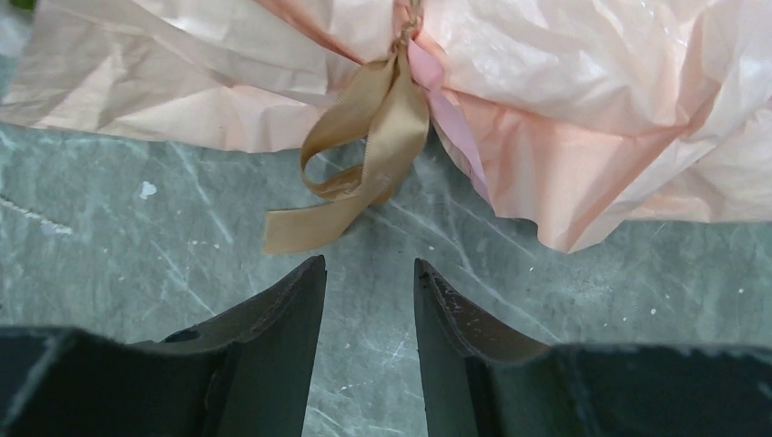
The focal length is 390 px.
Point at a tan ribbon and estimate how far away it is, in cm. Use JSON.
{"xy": [379, 109], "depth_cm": 17.2}
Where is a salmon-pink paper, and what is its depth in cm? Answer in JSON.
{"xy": [609, 91], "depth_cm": 16.4}
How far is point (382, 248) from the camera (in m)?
0.24
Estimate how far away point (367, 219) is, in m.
0.24
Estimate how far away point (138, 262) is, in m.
0.26
